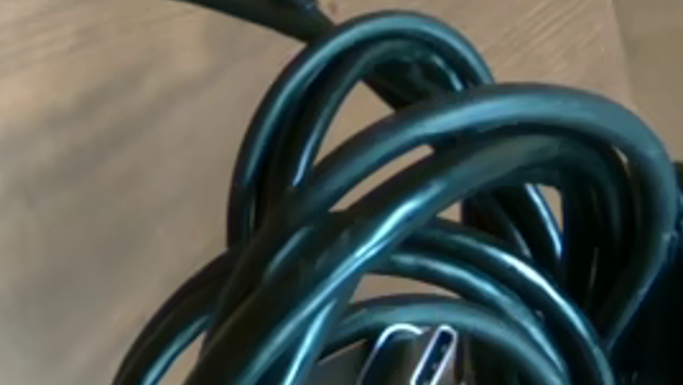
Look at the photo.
**How far away from the viewer does the point at column 100, row 128 sit?**
41cm.

**From where the camera stands, is the point at column 544, row 235 or the point at column 207, row 174 closer?**
The point at column 544, row 235.

**Camera-wise, the point at column 444, row 44 or the point at column 136, row 271, which is closer?**
The point at column 444, row 44.

**Camera distance of the point at column 90, row 251?**
40cm.

**Please report the distance between the lens and the point at column 14, row 297.**
36cm.

